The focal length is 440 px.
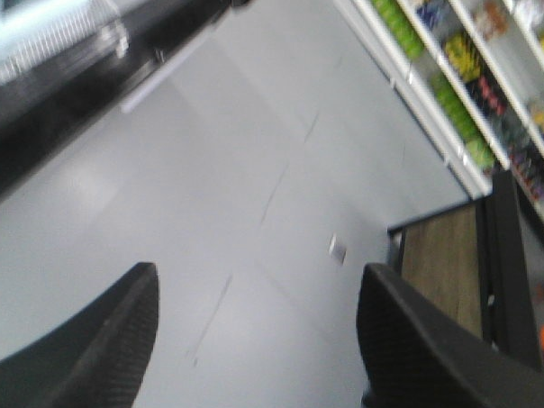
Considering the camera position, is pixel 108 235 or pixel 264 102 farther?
pixel 264 102

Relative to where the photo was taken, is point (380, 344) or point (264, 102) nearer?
point (380, 344)

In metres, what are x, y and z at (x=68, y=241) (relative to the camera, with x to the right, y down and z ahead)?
(-0.566, 0.105, 1.242)

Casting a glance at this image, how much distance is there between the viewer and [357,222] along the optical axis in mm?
2475

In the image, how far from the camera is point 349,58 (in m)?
3.267

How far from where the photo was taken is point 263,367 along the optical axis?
1611 mm

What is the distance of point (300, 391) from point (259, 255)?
52.3 centimetres

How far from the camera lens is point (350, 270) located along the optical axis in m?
2.254

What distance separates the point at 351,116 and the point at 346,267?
1.139 m

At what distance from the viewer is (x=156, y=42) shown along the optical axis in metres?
0.562

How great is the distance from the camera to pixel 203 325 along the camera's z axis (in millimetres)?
1480

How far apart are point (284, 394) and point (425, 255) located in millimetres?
1109

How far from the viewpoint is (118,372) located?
0.291ft

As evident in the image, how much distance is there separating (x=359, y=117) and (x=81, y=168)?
210.5 cm

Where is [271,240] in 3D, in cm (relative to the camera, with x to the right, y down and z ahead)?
(-0.2, 15.2, 188.6)

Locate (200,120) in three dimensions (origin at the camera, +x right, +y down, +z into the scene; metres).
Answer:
(-0.298, -0.348, 1.824)

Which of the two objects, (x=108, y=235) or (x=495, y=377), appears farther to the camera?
(x=108, y=235)

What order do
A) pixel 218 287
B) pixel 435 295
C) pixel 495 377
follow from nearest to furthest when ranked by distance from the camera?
1. pixel 495 377
2. pixel 218 287
3. pixel 435 295

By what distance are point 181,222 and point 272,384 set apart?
2.163 feet

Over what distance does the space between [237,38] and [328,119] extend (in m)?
0.750

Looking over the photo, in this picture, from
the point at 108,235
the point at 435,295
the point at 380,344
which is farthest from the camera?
the point at 435,295

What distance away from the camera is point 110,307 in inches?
3.54

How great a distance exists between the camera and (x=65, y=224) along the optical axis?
125.2 centimetres
